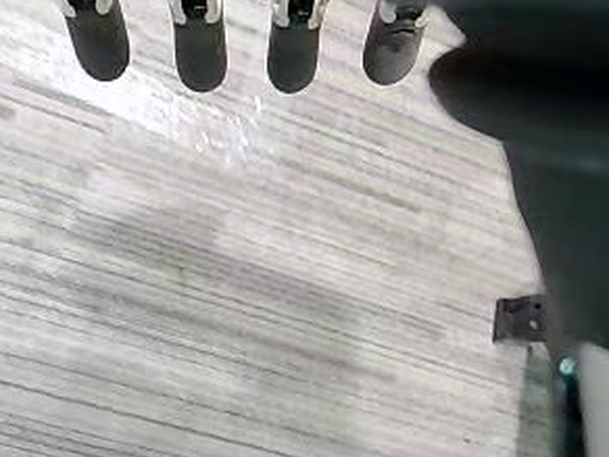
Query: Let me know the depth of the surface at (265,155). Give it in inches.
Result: 25.5in
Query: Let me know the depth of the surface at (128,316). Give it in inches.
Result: 22.6in
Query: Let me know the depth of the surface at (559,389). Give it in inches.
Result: 3.0in
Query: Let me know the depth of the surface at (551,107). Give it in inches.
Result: 2.1in
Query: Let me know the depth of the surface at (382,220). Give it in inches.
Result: 26.8in
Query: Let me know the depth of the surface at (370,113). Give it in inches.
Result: 27.5in
